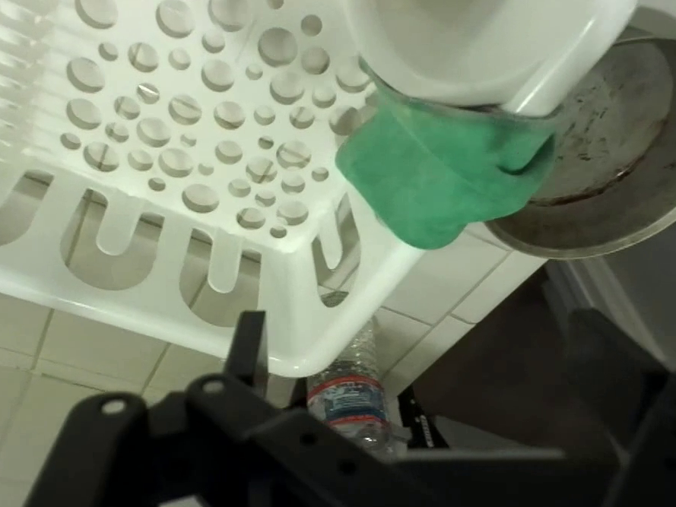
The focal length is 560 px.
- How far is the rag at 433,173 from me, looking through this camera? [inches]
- It's roughly 11.2 inches from the lens.
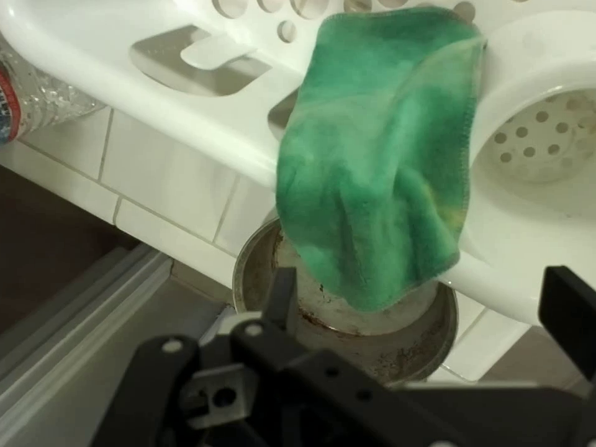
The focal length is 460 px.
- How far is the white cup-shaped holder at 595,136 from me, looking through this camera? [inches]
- It's roughly 10.2 inches from the lens.
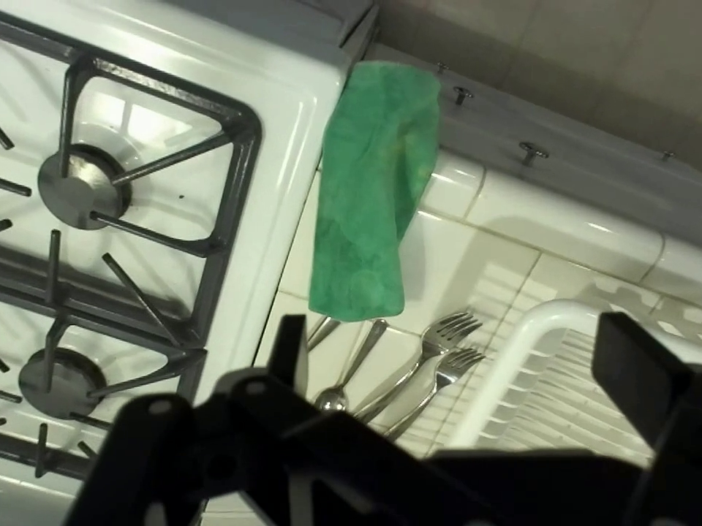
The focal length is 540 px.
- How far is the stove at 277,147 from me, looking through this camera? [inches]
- It's roughly 16.2 inches from the lens.
